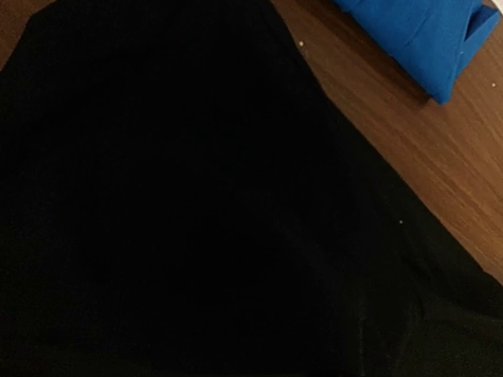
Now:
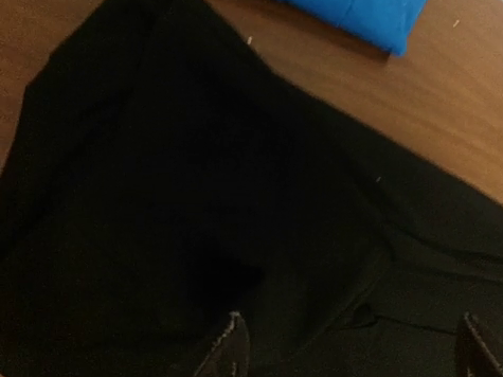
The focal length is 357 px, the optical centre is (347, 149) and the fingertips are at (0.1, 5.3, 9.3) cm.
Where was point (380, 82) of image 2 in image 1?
[414, 124]
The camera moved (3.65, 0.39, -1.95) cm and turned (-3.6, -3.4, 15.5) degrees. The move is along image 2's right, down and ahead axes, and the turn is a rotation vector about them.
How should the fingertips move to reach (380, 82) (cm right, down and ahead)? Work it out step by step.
Same point in image 1: (414, 124)
Lens distortion: small
Without the rotation = (414, 124) rotated by (3.6, 3.4, -15.5) degrees = (424, 81)
Shift in x = 424 − 380 = 44 px
Pixels from centre = 424 − 347 = 77 px
Depth = (focal length × move right − pixels from centre × move ahead) / shift = (357 × 3.65 − 77 × (-1.95)) / 44 = (1303.05 − (-150.15)) / 44 = 1453.2 / 44 = 33.0 cm
Right of the camera = (x − centre x) × depth / focal length = (380 − 347) × 33.0 / 357 = 3.1 cm
Down from the camera = (y − centre y) × depth / focal length = (82 − 149) × 33.0 / 357 = -6.2 cm
From the fingertips = (right, down, depth) − fingertips = (3.1, -6.2, 33.0) − (0.1, 5.3, 9.3) = (3.0, -11.5, 23.7) cm
Between the fingers? no
